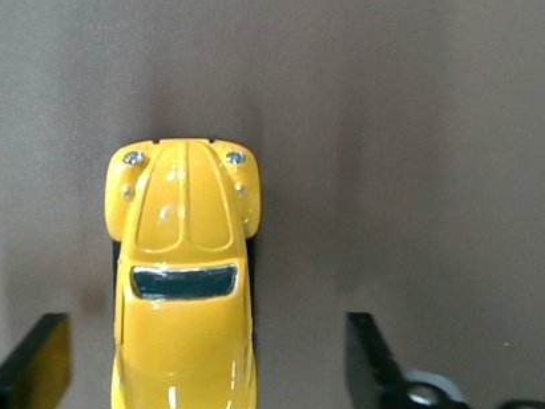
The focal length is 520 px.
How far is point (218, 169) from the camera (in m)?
0.15
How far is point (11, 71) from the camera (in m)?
0.17
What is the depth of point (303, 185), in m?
0.18
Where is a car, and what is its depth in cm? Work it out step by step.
Location: (185, 294)
Opposite edges: (114, 291), (250, 291)
Span in the image = 250 - 114 = 136 px
Actual span ≈ 3.8 cm
Distance from the camera = focal length · actual span / span in the image = 520 · 3.8 / 136 = 14.5 cm
